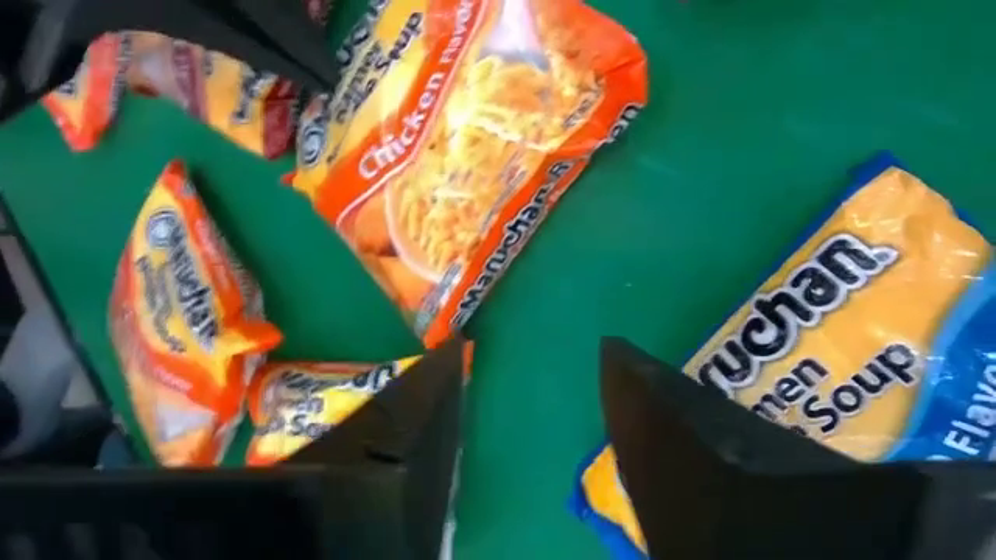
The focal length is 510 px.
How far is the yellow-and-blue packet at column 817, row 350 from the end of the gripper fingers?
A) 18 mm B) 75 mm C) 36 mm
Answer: B
